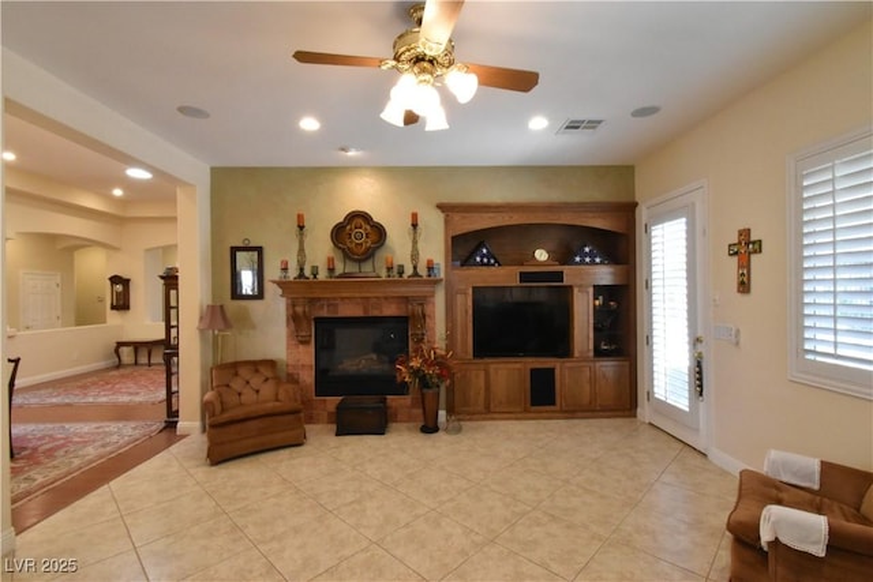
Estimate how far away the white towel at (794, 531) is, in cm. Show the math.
Edge pixels: (759, 526), (828, 534)
Real size ≈ 30.1 cm
Size in pixels = √((828 − 759)² + (534 − 526)²) = 69 px
Focal length ≈ 360 px
Distance = focal length × real size ÷ size in pixels = 360 × 30.1 ÷ 69 = 157.0 cm
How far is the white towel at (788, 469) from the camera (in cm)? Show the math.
Edge pixels: (764, 462), (820, 475)
Real size ≈ 32.8 cm
Size in pixels = √((820 − 764)² + (475 − 462)²) = 57 px
Distance = focal length × real size ÷ size in pixels = 360 × 32.8 ÷ 57 = 207.2 cm
